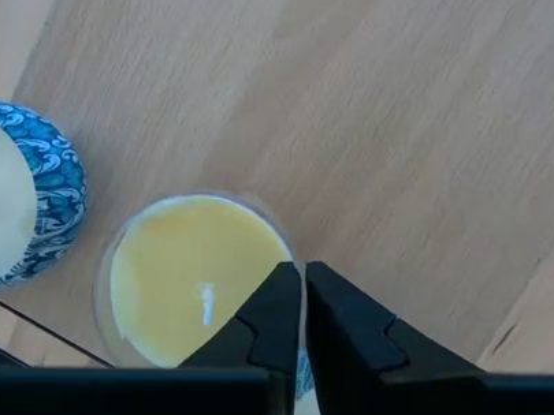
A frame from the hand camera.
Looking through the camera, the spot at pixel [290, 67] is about 15.1 centimeters away.
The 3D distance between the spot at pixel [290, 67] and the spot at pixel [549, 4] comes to 8.5 centimeters.
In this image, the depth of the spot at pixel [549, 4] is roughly 14.5 centimeters.
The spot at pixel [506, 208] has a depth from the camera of 15.4 centimeters.
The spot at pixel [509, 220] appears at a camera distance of 15.5 centimeters.
